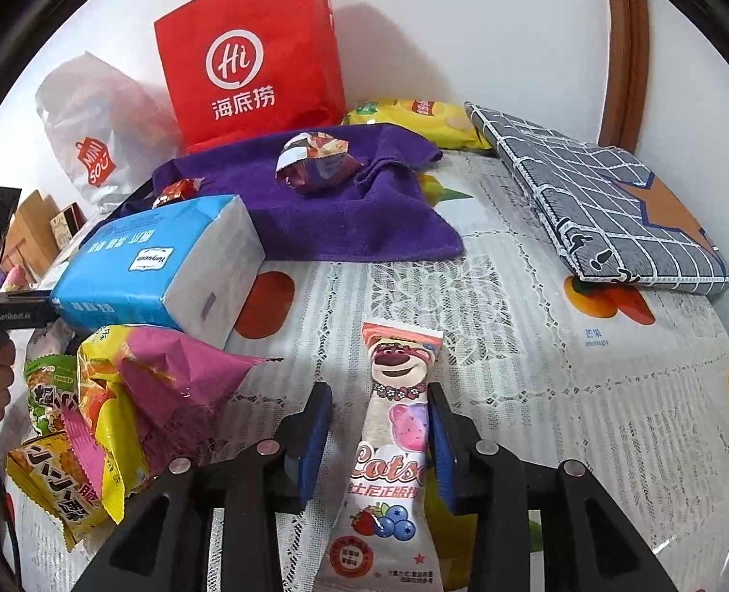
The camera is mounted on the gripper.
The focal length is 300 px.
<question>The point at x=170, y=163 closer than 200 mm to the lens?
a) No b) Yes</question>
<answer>a</answer>
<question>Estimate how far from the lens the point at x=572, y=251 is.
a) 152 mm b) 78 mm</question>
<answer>a</answer>
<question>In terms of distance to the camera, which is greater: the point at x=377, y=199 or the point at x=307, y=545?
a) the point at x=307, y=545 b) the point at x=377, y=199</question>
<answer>b</answer>
